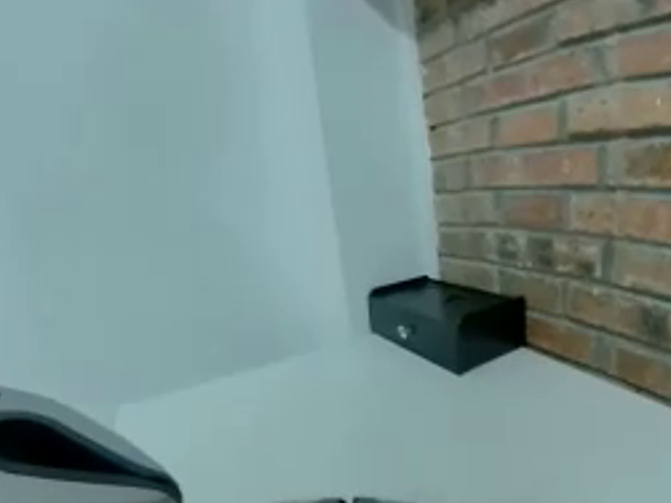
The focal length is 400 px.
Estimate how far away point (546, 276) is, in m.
0.538
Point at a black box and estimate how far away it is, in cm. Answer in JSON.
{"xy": [450, 322], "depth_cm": 54.5}
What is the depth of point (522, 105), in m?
0.497
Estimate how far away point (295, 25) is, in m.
0.617
